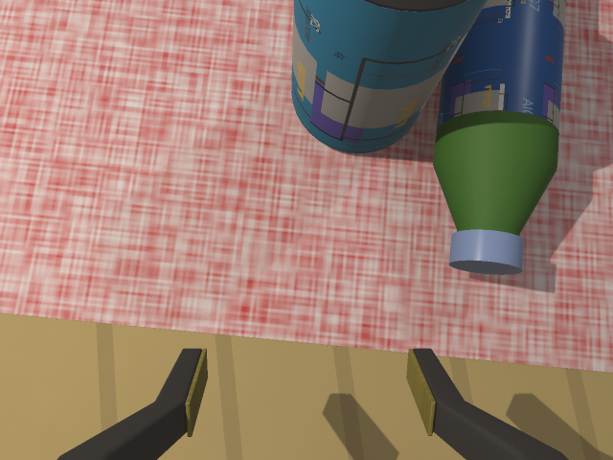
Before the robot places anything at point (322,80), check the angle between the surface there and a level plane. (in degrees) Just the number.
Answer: 90
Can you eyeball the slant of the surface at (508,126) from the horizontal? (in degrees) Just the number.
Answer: 10
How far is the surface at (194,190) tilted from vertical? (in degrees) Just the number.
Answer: 90
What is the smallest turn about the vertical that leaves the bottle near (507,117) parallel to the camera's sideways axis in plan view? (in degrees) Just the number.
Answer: 81
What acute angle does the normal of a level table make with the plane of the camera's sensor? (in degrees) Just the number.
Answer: 78
